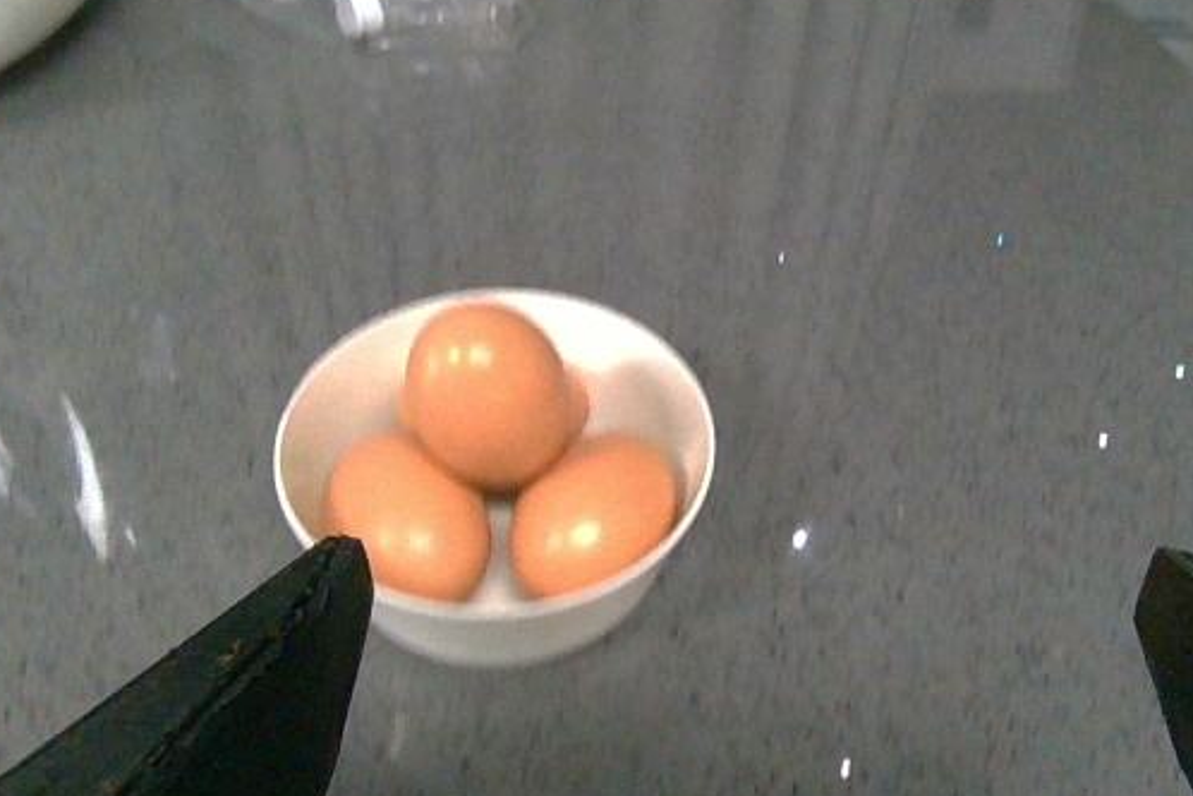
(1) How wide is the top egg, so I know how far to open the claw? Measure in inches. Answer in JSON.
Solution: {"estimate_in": 1.9}
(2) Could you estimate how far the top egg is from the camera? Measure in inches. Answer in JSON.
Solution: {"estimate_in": 9.3}
